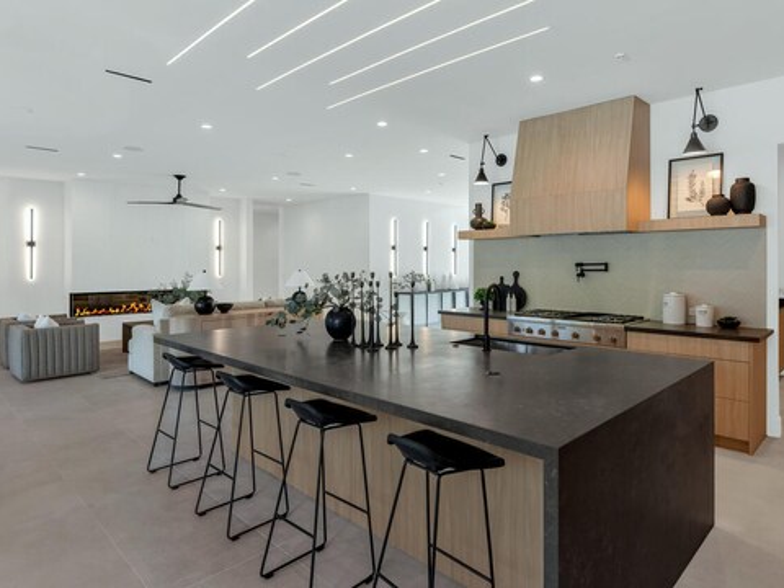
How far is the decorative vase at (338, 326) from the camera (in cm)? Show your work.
Edge pixels: (340, 305), (340, 341)
True size ≈ 23.2 cm
Size in pixels = 341 - 305 = 36 px
Focal length ≈ 510 px
Depth = focal length × true size / size in pixels = 510 × 23.2 / 36 = 328.7 cm
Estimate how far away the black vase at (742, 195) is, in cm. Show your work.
Edge pixels: (742, 177), (742, 214)
True size ≈ 29.2 cm
Size in pixels = 214 - 177 = 37 px
Depth = focal length × true size / size in pixels = 510 × 29.2 / 37 = 402.5 cm
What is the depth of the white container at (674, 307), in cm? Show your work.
Edge pixels: (675, 292), (675, 325)
True size ≈ 28.8 cm
Size in pixels = 325 - 292 = 33 px
Depth = focal length × true size / size in pixels = 510 × 28.8 / 33 = 445.1 cm
